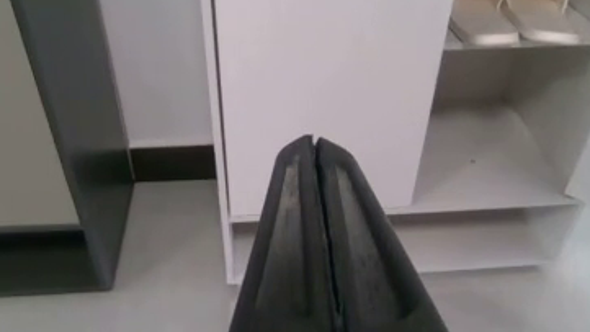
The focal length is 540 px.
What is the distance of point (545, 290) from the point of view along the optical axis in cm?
79.8

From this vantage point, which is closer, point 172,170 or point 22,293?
point 22,293

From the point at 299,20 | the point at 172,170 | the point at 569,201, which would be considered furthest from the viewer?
the point at 172,170

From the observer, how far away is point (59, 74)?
58.7cm

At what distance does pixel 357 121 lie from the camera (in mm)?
622

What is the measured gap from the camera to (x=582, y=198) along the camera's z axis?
2.384 feet

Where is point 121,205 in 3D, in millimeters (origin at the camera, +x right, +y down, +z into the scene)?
(-275, 62, 839)

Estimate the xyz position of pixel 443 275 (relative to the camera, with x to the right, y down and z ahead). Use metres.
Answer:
(0.217, 0.162, 0.807)

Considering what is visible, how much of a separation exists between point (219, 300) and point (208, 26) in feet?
1.32

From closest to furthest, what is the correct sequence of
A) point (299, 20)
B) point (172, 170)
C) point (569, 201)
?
point (299, 20)
point (569, 201)
point (172, 170)

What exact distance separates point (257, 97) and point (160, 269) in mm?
352

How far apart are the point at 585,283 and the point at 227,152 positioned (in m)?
0.57

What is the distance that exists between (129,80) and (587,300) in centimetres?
75.3

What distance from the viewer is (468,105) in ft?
2.90

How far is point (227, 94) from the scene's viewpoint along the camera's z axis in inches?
22.75

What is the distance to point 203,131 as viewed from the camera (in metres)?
0.91

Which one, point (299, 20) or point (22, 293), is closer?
point (299, 20)

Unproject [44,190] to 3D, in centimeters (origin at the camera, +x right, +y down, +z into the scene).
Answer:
(-29.8, 2.9, 62.7)

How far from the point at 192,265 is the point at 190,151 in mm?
211

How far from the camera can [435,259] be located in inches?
31.57

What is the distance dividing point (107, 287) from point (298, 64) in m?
0.43

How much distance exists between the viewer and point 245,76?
0.57 metres

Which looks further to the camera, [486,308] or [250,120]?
[486,308]
